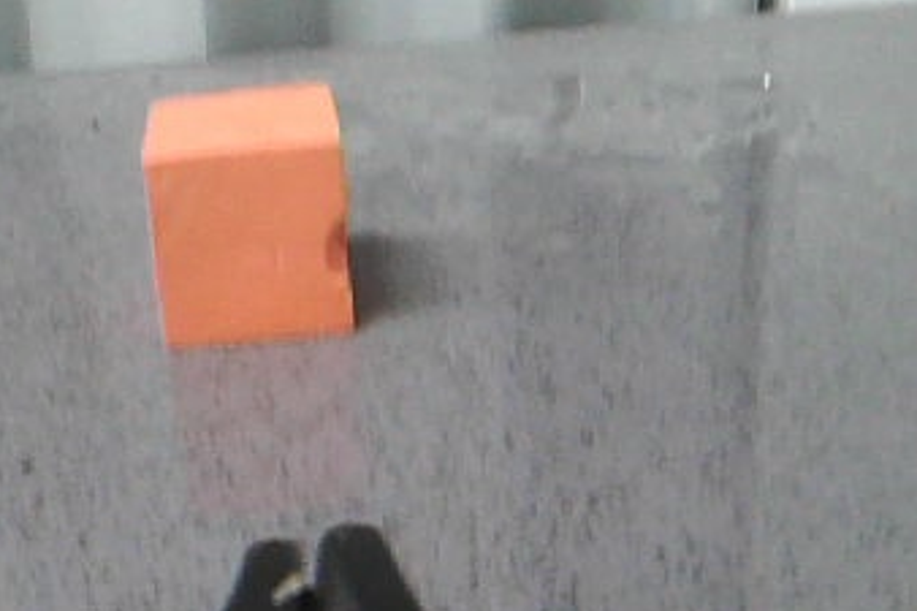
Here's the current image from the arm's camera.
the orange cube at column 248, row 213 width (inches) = 2.3
